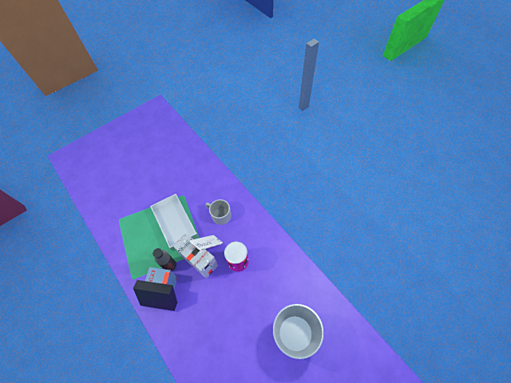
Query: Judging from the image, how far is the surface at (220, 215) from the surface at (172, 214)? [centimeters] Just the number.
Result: 18.6
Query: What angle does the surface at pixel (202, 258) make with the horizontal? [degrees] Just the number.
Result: 0
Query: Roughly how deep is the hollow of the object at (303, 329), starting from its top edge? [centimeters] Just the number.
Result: 9.3
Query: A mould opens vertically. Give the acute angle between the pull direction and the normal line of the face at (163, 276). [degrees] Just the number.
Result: 1
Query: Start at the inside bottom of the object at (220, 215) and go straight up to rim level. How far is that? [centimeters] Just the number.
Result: 6.0
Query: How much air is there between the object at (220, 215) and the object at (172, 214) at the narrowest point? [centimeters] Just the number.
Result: 7.5
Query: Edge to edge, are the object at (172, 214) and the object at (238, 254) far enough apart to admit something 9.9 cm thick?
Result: Yes.
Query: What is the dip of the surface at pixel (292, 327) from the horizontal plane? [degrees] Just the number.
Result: 0
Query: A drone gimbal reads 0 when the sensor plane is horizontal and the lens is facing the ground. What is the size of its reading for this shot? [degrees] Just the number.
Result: 29
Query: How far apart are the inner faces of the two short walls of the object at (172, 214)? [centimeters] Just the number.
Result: 18.5
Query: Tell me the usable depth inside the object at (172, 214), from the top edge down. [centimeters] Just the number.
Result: 3.2
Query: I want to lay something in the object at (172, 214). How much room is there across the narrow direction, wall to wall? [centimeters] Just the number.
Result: 9.8
